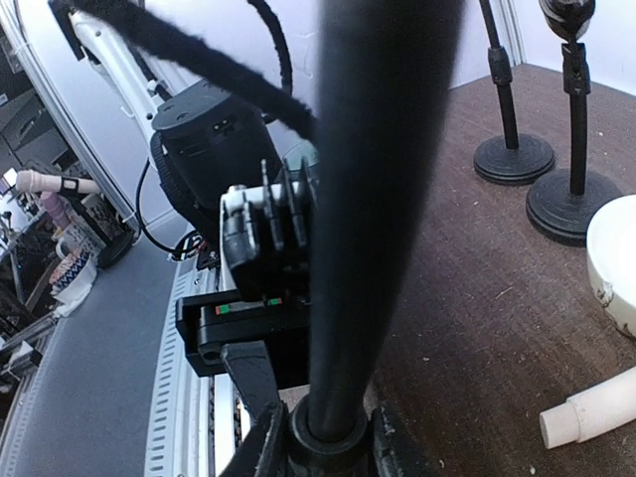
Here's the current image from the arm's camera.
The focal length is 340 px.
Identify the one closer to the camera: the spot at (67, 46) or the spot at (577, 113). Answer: spot at (577, 113)
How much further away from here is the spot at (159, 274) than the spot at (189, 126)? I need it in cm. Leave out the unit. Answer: 37
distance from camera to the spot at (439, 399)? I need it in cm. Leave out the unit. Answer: 21
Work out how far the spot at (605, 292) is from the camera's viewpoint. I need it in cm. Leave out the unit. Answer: 16
